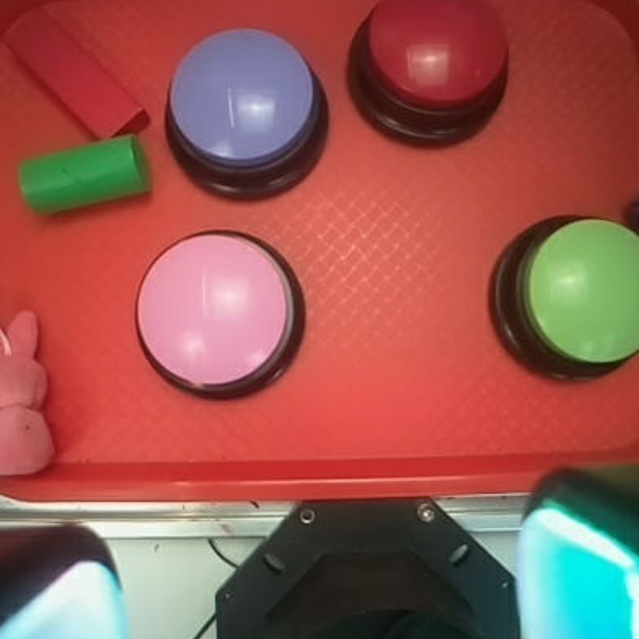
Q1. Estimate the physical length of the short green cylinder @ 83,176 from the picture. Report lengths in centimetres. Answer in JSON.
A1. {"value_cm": 6.3}

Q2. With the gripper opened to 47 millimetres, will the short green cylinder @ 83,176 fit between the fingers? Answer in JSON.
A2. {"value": true}

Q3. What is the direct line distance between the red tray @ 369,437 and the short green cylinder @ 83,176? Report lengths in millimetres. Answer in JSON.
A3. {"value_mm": 193}

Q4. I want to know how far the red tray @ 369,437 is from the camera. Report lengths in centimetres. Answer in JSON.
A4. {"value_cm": 28.0}

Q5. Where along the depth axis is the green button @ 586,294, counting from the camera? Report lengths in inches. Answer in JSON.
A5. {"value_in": 9.8}

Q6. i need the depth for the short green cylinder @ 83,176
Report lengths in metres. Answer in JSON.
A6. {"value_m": 0.258}

